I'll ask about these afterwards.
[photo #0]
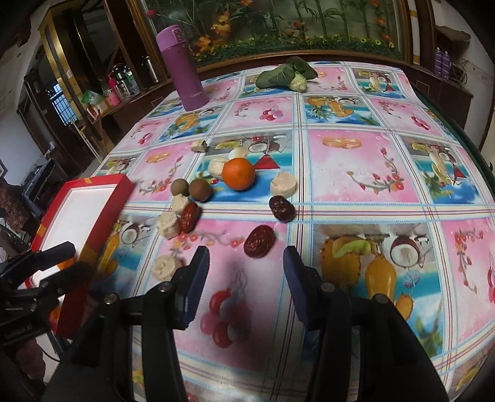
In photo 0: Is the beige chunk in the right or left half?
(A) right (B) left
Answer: B
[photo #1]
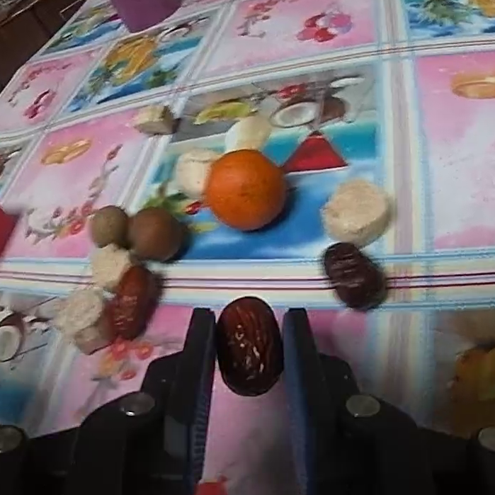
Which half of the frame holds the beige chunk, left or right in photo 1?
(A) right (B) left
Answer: A
